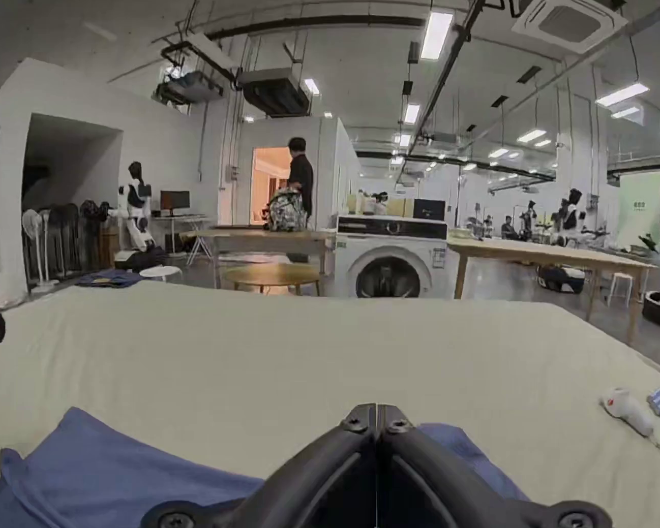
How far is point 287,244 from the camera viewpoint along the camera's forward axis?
166.6 cm

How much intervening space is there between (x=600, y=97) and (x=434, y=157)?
4990 mm

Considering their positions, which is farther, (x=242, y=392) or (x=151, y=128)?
(x=151, y=128)

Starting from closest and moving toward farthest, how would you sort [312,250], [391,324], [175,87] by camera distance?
[391,324] → [312,250] → [175,87]

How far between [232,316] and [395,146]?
8.836 m

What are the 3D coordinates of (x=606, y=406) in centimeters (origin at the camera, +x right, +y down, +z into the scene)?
(46.8, 24.5, 29.4)

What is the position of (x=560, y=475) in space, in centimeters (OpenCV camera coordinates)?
(27.7, 26.7, 21.1)

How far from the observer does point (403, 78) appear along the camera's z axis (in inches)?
289.49

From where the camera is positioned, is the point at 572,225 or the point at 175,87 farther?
the point at 175,87

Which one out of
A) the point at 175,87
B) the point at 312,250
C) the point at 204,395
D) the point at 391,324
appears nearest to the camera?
the point at 204,395

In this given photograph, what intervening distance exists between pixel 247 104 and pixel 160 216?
11.495 feet

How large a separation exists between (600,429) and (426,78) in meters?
9.272

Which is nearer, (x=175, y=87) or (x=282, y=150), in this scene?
(x=175, y=87)

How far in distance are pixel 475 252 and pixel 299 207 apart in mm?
1066

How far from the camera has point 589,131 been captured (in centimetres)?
424.4

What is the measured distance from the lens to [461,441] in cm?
29.5

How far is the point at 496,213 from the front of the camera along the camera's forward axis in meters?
7.142

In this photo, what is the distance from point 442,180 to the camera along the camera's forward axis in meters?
7.792

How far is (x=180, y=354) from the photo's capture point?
556 millimetres

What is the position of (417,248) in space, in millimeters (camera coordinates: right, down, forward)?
(451, -85, 1444)

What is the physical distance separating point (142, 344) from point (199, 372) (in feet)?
0.698

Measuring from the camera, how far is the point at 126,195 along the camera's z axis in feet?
10.531

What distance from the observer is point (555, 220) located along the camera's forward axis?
13.567 ft
